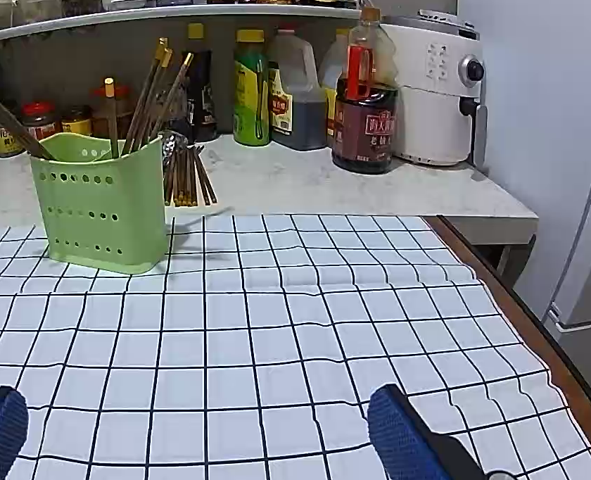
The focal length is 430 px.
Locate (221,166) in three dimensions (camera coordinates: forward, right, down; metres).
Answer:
(0.759, -0.129, -0.132)

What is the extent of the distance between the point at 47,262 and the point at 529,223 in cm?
76.5

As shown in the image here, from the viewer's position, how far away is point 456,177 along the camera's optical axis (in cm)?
82.4

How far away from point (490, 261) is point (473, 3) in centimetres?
56.1

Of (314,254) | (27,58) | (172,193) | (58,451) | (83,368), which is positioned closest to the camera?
(58,451)

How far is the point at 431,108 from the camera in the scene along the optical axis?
0.782 meters

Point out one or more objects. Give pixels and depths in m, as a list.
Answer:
- white appliance (437,100): 0.774 m
- checked cloth (176,374): 0.323 m
- green perforated utensil holder (106,212): 0.413 m

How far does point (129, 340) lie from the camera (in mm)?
351

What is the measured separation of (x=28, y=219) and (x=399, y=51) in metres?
0.697

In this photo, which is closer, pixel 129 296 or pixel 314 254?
pixel 129 296

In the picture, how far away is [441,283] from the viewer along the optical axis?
476 mm

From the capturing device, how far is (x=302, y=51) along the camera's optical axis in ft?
2.651

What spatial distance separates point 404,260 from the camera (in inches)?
20.32

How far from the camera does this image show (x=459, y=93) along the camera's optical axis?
0.766 m

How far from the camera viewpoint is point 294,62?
821 millimetres

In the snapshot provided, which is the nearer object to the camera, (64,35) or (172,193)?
(172,193)

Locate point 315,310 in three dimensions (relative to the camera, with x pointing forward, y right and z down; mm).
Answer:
(416, 20, 67)

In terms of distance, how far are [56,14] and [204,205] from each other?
20.20 inches
